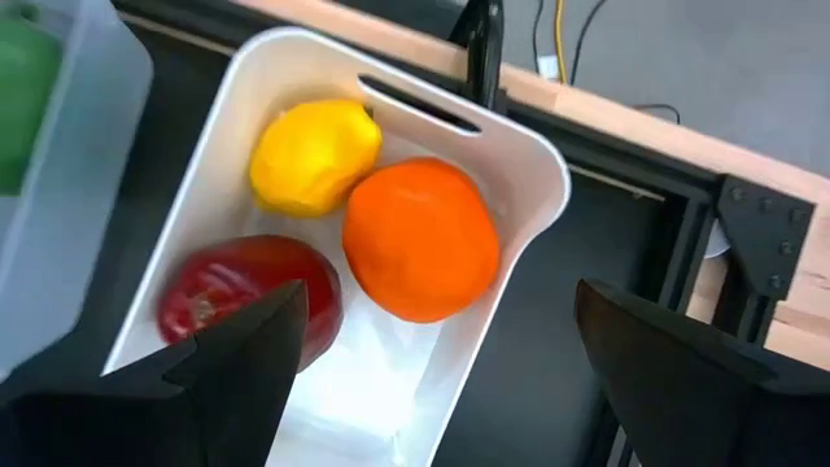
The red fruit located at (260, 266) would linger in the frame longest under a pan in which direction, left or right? Left
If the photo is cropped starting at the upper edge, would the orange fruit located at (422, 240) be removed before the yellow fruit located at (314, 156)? No
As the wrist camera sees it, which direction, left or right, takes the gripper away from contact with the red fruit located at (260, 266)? Right
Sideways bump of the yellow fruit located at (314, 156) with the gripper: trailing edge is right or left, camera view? Right
